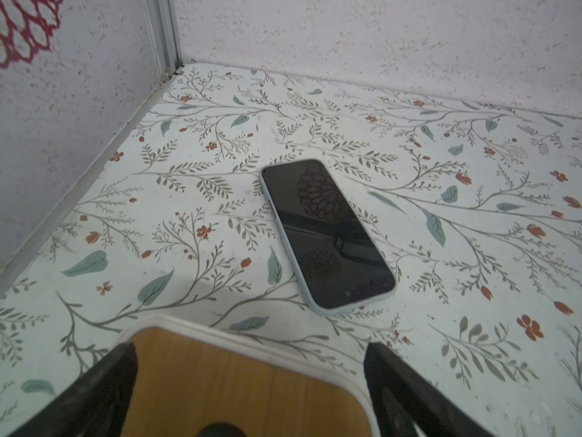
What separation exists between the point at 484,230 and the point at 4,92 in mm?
465

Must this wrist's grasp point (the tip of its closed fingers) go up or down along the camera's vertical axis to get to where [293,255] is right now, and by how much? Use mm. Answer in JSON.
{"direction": "up", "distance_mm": 22}

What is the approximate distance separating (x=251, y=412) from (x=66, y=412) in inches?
2.56

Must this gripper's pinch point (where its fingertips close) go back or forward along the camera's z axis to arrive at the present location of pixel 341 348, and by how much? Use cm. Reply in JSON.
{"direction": "forward", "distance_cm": 8.0}

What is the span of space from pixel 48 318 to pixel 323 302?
194mm

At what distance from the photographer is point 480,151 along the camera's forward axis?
326mm

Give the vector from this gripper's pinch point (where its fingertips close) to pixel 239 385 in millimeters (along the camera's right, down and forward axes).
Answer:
(-8, 17, 7)

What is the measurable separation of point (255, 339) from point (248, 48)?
0.432 m

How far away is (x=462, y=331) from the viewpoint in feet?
0.646

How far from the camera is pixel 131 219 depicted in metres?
0.202

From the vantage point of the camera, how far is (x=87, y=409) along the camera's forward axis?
6.0 cm

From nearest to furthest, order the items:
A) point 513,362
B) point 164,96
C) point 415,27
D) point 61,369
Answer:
point 61,369, point 513,362, point 164,96, point 415,27

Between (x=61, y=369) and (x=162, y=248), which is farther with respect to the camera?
(x=162, y=248)

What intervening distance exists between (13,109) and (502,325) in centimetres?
45.8

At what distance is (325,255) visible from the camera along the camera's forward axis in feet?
0.657

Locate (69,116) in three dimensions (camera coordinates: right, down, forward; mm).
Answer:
(-271, -118, 261)

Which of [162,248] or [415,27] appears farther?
[415,27]

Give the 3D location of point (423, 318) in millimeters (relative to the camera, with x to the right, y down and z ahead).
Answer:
(95, 69, 198)

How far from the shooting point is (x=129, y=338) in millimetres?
103

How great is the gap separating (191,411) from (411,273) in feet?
0.609

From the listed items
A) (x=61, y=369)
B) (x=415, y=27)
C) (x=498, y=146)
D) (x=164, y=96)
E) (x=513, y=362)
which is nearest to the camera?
(x=61, y=369)

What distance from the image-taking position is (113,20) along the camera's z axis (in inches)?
11.82

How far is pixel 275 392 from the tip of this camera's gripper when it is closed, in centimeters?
2.2

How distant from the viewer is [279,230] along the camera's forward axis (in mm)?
220

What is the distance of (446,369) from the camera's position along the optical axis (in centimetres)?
18.0

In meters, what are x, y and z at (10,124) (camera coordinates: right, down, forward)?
(-0.274, -0.087, 0.199)
